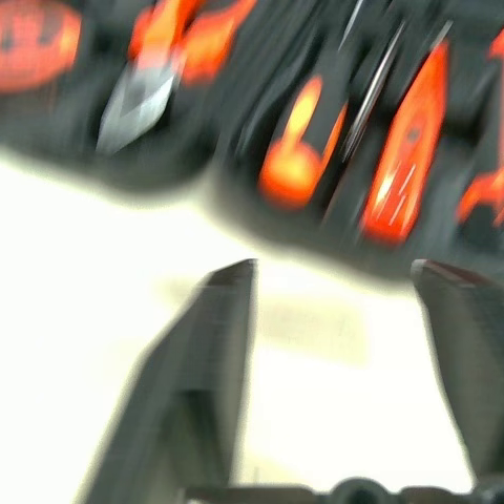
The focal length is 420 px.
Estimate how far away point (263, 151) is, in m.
0.163
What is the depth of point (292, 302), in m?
0.142
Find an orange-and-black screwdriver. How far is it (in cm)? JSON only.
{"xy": [306, 139], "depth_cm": 16.2}
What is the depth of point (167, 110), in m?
0.167
